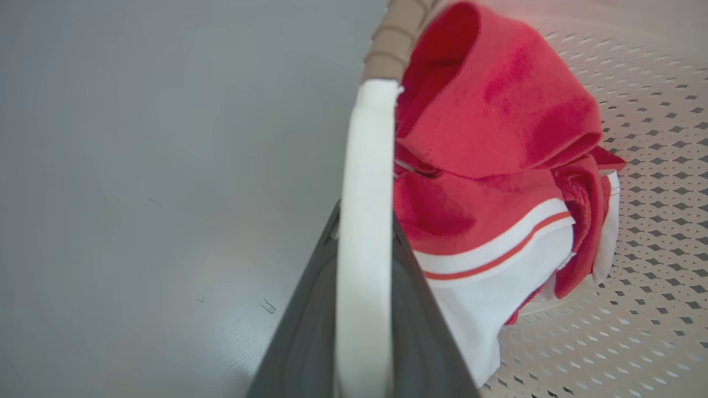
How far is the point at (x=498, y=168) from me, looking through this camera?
0.134 m

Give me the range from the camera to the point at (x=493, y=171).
0.134 m

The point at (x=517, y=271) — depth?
0.135 m

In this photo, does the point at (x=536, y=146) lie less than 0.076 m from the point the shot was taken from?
nope

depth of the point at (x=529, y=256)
0.136 m

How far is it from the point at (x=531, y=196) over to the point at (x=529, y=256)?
0.031 m

